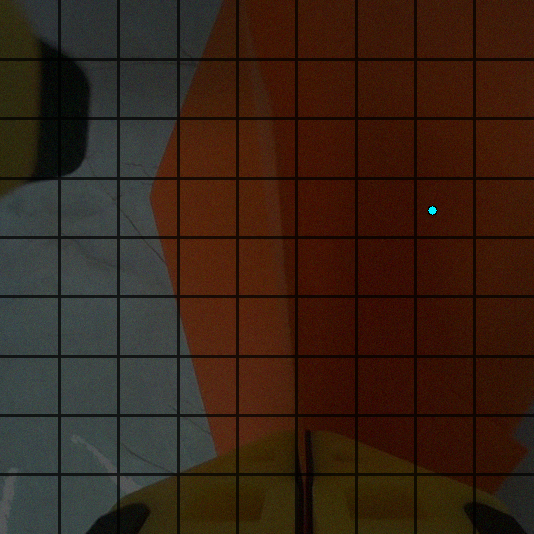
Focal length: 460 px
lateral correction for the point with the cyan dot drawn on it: right by 2.3 cm
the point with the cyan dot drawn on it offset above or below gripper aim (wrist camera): up by 4.7 cm
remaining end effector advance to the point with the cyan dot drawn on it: 1.3 cm
